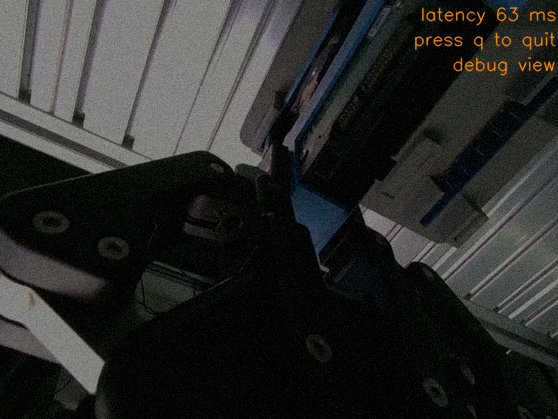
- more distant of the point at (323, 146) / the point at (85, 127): the point at (85, 127)
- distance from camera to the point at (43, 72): 24.9 centimeters
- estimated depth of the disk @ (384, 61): 9.8 centimeters
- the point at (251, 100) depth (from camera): 25.6 centimeters
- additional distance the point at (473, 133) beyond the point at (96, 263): 19.3 centimeters
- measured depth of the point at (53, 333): 6.5 centimeters
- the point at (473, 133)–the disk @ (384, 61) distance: 19.5 centimeters
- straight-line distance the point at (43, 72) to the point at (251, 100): 15.3 centimeters
